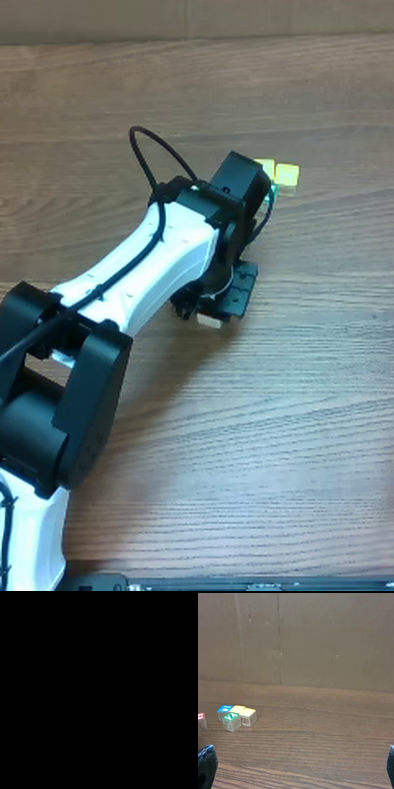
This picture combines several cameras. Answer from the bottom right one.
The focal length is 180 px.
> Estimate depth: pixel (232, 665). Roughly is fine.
66 centimeters
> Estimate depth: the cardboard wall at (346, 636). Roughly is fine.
54 centimeters
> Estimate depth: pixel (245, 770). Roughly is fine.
31 centimeters
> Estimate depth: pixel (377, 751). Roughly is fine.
35 centimeters
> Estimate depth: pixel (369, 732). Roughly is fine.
40 centimeters
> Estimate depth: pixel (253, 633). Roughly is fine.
59 centimeters
